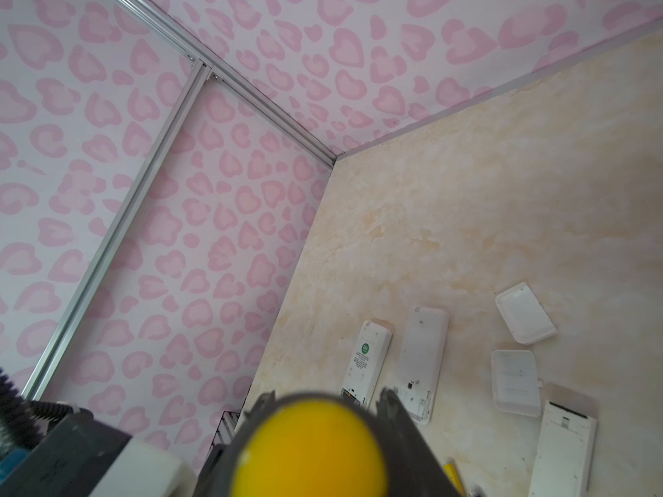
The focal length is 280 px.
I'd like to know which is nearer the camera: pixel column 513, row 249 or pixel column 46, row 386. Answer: pixel column 513, row 249
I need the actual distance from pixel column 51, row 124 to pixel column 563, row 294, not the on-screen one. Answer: 85.9 centimetres
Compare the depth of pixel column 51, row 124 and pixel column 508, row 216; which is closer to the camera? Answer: pixel column 508, row 216
